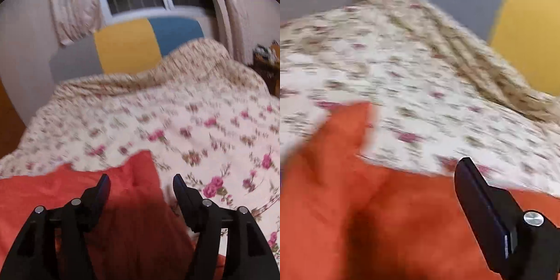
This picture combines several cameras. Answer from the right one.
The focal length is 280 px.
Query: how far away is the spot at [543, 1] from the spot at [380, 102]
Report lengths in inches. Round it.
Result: 34 in
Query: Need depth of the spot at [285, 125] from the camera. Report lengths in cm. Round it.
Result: 27 cm
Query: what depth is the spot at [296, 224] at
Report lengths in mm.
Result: 167 mm
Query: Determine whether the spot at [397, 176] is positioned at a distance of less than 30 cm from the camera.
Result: Yes
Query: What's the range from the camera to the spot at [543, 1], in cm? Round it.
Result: 90 cm
